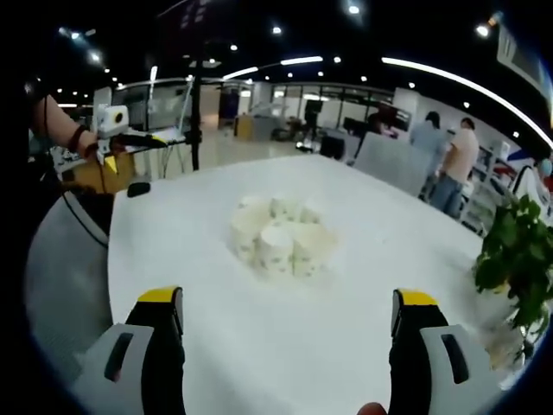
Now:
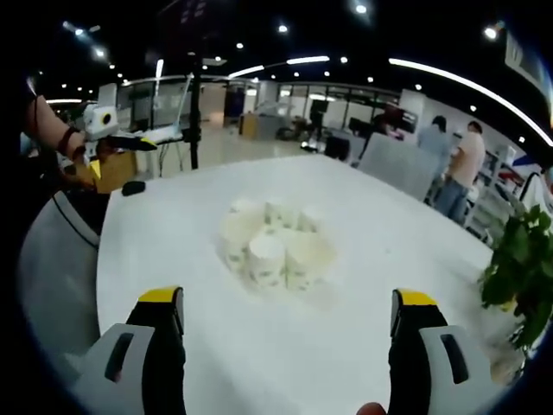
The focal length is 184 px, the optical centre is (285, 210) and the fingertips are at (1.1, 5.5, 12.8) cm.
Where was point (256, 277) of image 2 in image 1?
[266, 263]
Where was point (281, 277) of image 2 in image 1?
[288, 264]
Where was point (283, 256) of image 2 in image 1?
[292, 244]
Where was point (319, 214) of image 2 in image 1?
[320, 208]
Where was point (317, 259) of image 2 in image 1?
[320, 246]
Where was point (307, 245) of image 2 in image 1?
[310, 236]
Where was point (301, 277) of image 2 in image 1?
[308, 263]
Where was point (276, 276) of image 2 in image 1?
[285, 263]
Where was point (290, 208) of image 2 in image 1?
[295, 202]
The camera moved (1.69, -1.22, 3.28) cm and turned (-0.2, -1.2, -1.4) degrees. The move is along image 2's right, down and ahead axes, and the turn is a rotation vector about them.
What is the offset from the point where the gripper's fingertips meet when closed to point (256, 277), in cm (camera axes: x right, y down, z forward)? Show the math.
In image 1: (266, 263)
Lens distortion: too large to triangulate
Depth ~ 25.2 cm
Right of the camera ~ -4.3 cm
Down from the camera ~ 9.7 cm
Offset = (right, down, depth) - fingertips = (-4.3, 9.7, 25.2) - (1.1, 5.5, 12.8) = (-5.4, 4.2, 12.4) cm
Would the fingertips close on that exact spot? no
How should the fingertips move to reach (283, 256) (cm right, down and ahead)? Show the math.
In image 1: (292, 244)
Lens distortion: too large to triangulate
Depth ~ 25.4 cm
Right of the camera ~ -0.3 cm
Down from the camera ~ 6.5 cm
Offset = (right, down, depth) - fingertips = (-0.3, 6.5, 25.4) - (1.1, 5.5, 12.8) = (-1.4, 1.0, 12.6) cm
Would the fingertips close on that exact spot? no
